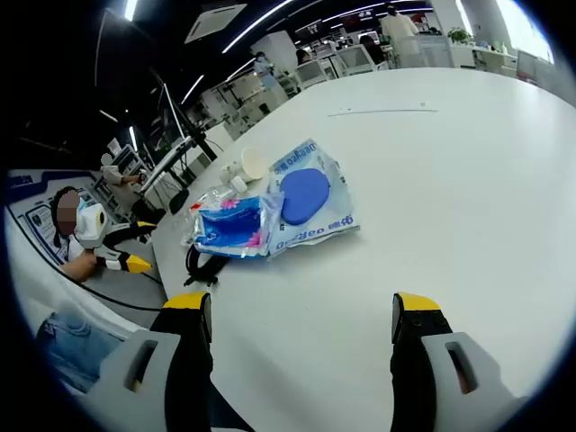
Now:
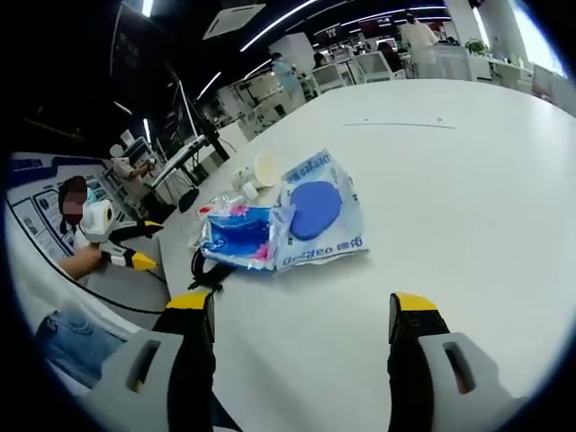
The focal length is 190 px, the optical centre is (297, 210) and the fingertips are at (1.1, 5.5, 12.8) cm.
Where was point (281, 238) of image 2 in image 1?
[273, 224]
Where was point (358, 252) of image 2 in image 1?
[349, 229]
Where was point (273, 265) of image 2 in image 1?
[266, 250]
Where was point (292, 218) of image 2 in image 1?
[282, 205]
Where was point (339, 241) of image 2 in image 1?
[330, 222]
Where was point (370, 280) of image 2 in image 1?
[363, 257]
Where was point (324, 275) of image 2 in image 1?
[317, 256]
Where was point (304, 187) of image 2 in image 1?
[292, 175]
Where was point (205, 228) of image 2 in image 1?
[197, 222]
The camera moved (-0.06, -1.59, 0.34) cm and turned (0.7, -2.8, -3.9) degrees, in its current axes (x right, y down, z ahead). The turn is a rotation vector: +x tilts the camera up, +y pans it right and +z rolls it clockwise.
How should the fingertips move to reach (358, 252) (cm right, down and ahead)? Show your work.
Same point in image 1: (349, 229)
Lens distortion: too large to triangulate
Estimated depth: about 17.7 cm
Right of the camera: about 6.0 cm
Down from the camera: about 4.2 cm
Offset = (right, down, depth) - fingertips = (6.0, 4.2, 17.7) - (1.1, 5.5, 12.8) = (4.9, -1.3, 4.9) cm
Would closing now pinch that exact spot? no
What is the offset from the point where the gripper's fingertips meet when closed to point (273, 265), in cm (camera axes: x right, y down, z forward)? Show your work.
Same point in image 1: (266, 250)
Lens distortion: small
Without the rotation = (266, 250) rotated by (-0.7, 2.8, 3.9) degrees = (273, 250)
Disparity in y = 250 - 265 = -15 px
Pixels from centre = 250 - 210 = 40 px
Depth = (focal length * move down - pixels from centre * move ahead) / disparity = (190 * (-1.59) - 40 * 0.34) / (-15) = (-302.1 - 13.6) / (-15) = -315.7 / (-15) = 21.0 cm
Right of the camera: about -2.9 cm
Down from the camera: about 6.3 cm
Offset = (right, down, depth) - fingertips = (-2.9, 6.3, 21.0) - (1.1, 5.5, 12.8) = (-4.0, 0.8, 8.2) cm
Would closing now pinch that exact spot? no
